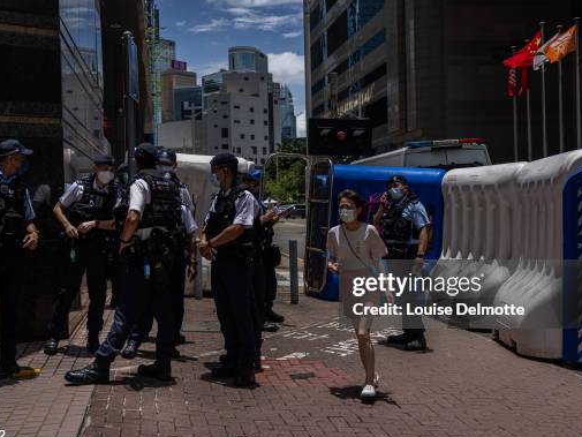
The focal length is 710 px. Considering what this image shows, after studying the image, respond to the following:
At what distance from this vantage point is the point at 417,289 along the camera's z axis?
324 inches

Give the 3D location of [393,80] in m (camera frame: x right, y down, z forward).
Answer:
(7.17, -9.68, 49.69)

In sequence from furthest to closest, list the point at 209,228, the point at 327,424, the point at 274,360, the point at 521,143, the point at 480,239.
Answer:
1. the point at 521,143
2. the point at 480,239
3. the point at 274,360
4. the point at 209,228
5. the point at 327,424

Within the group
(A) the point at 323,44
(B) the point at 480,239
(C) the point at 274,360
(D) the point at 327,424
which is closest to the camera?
(D) the point at 327,424

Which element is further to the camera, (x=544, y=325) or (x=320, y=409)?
(x=544, y=325)

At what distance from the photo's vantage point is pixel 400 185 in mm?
7934

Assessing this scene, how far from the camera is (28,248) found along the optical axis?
571 cm

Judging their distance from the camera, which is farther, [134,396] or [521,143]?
[521,143]

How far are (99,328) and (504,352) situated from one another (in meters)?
4.23

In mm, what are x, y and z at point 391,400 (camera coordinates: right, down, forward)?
(792, 1439, 5622)

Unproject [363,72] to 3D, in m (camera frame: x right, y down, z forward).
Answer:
(5.94, -11.99, 58.13)

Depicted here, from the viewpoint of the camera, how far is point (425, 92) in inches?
1808

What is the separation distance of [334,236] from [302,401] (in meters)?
1.36

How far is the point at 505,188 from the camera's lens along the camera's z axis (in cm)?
902

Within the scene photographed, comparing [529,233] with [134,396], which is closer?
[134,396]

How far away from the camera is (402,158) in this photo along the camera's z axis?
18531 mm

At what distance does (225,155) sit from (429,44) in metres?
42.8

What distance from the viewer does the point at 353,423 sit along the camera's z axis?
497cm

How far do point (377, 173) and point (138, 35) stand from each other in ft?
67.9

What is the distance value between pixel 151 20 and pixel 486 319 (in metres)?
71.1

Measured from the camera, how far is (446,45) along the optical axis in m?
46.0

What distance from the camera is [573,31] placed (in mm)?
26254

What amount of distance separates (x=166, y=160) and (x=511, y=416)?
3.54 meters
